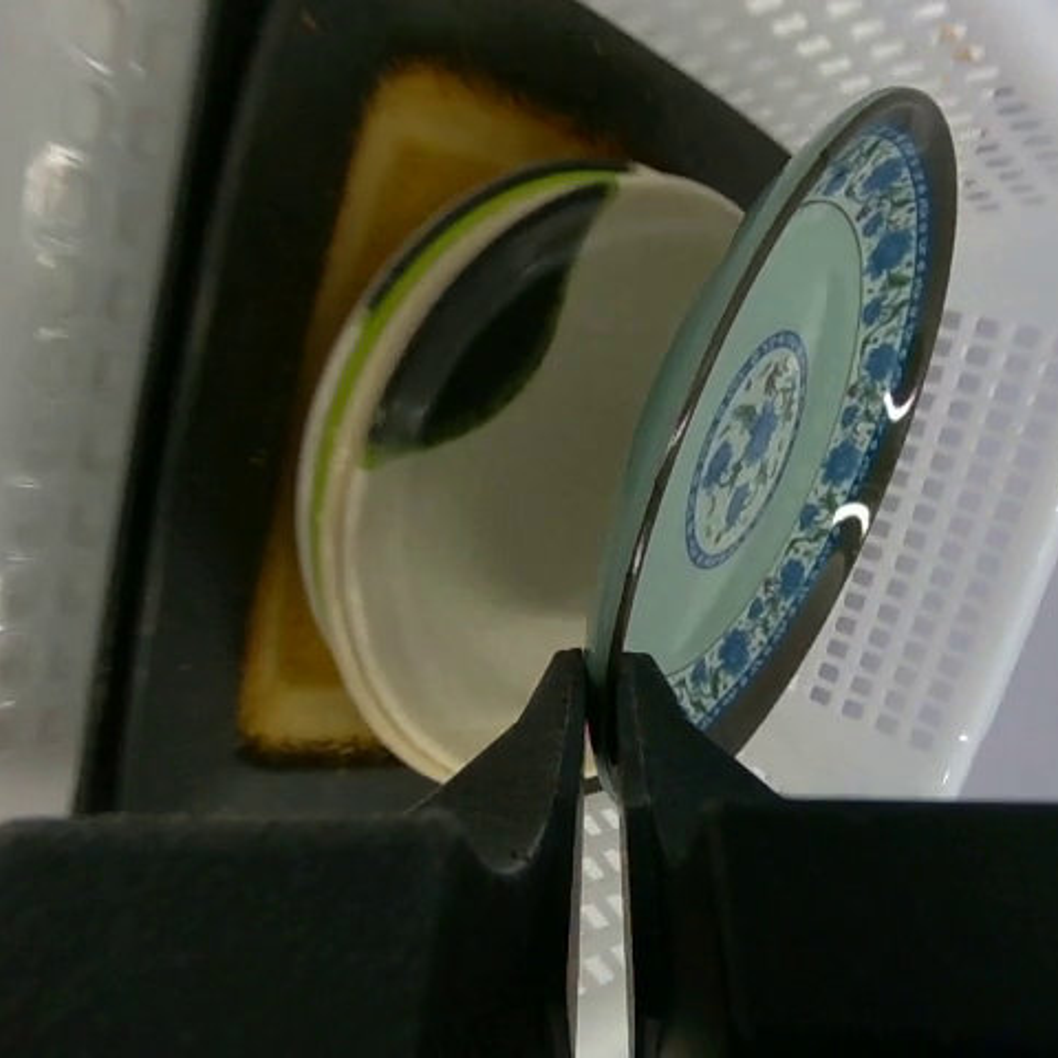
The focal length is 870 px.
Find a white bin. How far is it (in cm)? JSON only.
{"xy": [1017, 466], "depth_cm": 31.9}
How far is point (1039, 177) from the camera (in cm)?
28.5
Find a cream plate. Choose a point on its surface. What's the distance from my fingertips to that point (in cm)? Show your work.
Where the fingertips would meet: pixel (596, 671), depth ≈ 14.9 cm
Cream plate: pixel (488, 596), depth ≈ 21.5 cm
Ahead = object depth − fingertip depth = 21.5 − 14.9 = 6.6 cm
Right of the fingertips ≈ -2.8 cm
Down from the fingertips ≈ -0.8 cm
Straight-line distance = √(ahead² + right² + down²) = √(6.6² + (-2.8)² + (-0.8)²) = 7.2 cm
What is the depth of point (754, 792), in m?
0.09
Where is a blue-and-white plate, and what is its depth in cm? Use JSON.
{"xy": [783, 419], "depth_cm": 19.3}
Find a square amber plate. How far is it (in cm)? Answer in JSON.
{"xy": [413, 155], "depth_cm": 18.0}
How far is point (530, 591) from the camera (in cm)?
22.4
